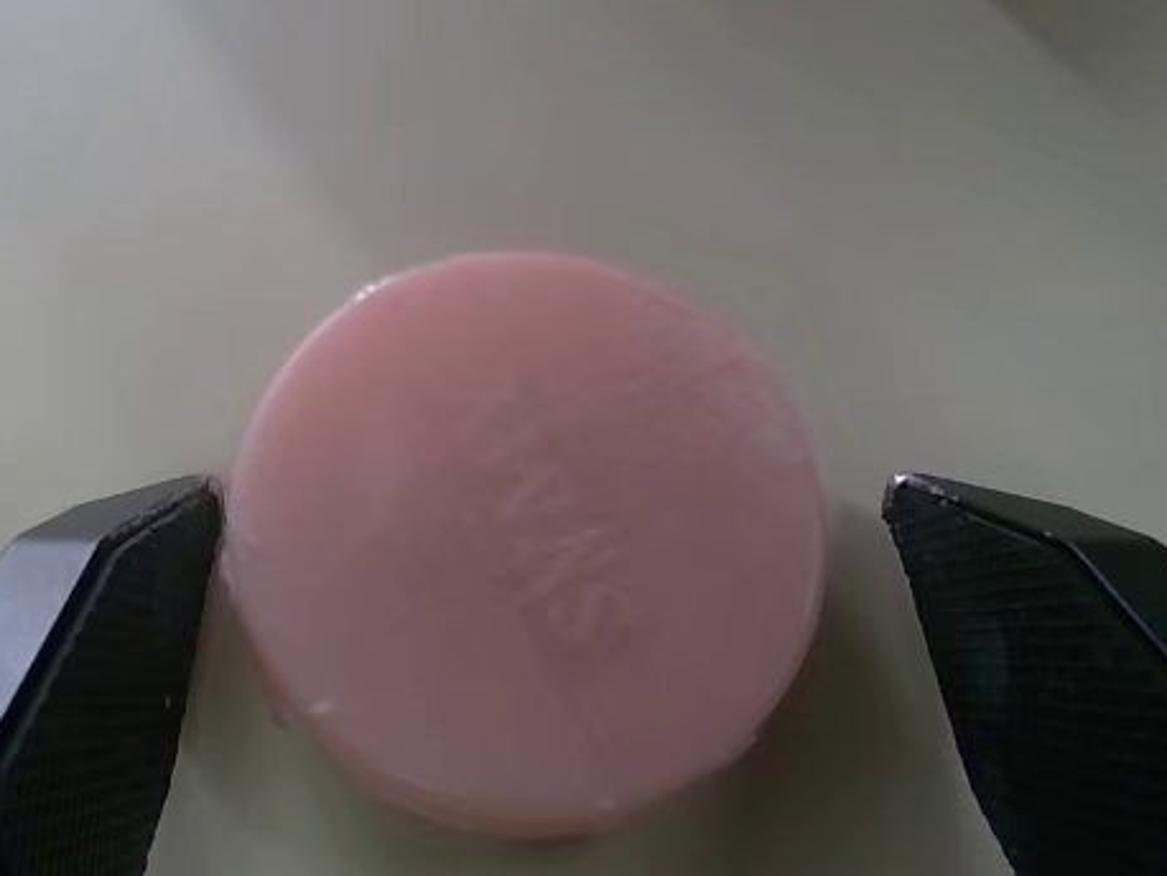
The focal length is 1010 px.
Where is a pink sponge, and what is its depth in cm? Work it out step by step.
Location: (526, 558)
Edge pixels: (268, 395), (781, 694)
Size in pixels = √((781 − 268)² + (694 − 395)²) = 594 px
Real size ≈ 5.2 cm
Depth = focal length × real size / size in pixels = 1010 × 5.2 / 594 = 8.8 cm
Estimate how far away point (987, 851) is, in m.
0.086
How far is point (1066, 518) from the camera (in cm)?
8.2
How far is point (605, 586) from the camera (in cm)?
8.6
